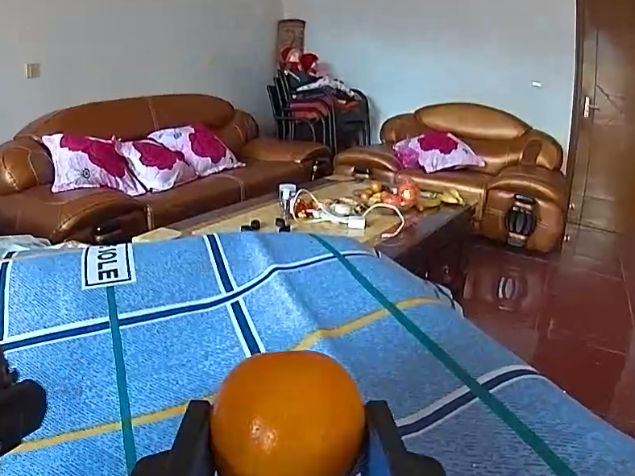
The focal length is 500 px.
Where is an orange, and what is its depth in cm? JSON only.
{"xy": [288, 428], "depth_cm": 9.6}
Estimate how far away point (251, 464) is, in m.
0.10
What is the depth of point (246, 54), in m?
3.82
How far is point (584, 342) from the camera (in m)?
1.87
